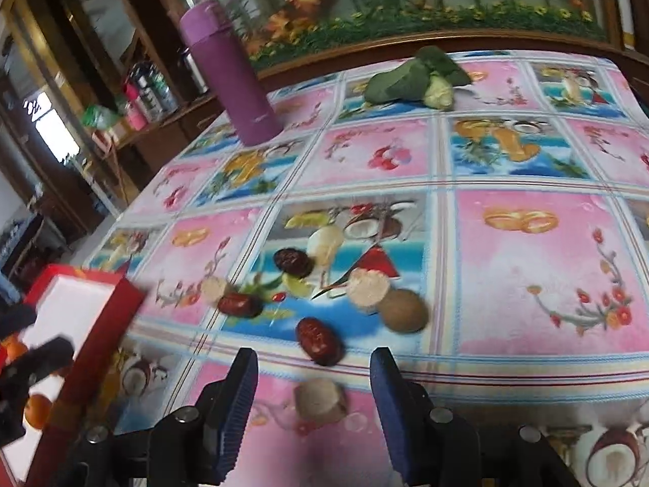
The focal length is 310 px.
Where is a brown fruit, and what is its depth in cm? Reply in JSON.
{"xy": [316, 338], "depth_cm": 15.0}
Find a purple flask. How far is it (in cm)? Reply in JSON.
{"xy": [204, 26], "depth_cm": 26.9}
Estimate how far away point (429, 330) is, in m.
0.15
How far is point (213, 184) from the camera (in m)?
0.36
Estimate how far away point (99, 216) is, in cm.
315.0
